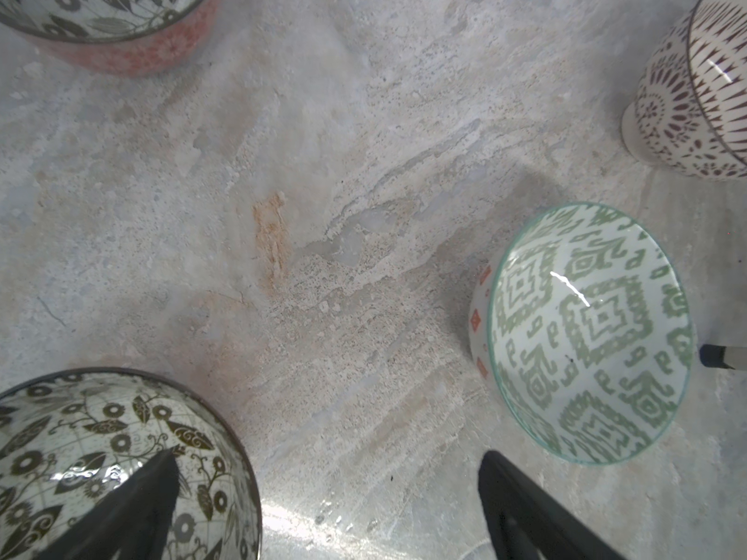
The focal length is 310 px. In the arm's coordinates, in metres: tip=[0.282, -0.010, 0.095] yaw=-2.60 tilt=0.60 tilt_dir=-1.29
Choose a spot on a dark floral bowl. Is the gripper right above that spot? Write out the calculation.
Dark floral bowl: at (125, 38)
Where the gripper would land: (302, 400)
Gap right in the picture ≈ -0.077 m
Gap up in the picture ≈ 0.149 m
Picture right, in the arm's axes = (cos(yaw), sin(yaw)) = (cos(-2.60), sin(-2.60)) = (-0.857, -0.516)
Picture up, in the arm's axes = (-sin(yaw), cos(yaw)) = (0.516, -0.857)
Move = gap right · picture right + gap up · picture up = -0.077 · (-0.857, -0.516) + 0.149 · (0.516, -0.857) = (0.143, -0.088) m
Goal = tip + move = (0.282, -0.010) + (0.143, -0.088) = (0.425, -0.098) m
Length of the move = √(0.143² + (-0.088)²) = 0.168 m
Lined up (within 0.02 m)? 0.168 ≥ 0.02, so no
